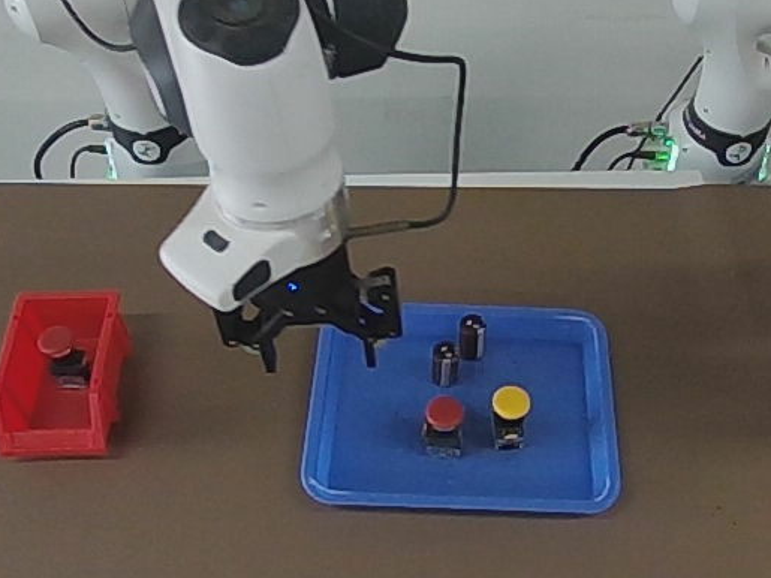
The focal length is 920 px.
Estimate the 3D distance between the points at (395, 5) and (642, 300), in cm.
61.9
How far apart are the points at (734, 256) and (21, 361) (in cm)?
86.1
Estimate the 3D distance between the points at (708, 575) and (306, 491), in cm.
42.2
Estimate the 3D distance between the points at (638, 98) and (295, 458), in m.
1.273
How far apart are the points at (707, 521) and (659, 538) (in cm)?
5.7
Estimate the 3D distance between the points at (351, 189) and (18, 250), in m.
0.745
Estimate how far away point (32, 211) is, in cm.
120.5
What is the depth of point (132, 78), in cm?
118.8
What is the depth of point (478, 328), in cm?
105.4
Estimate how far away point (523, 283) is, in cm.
114.7
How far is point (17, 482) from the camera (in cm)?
97.3
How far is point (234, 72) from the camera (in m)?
0.498
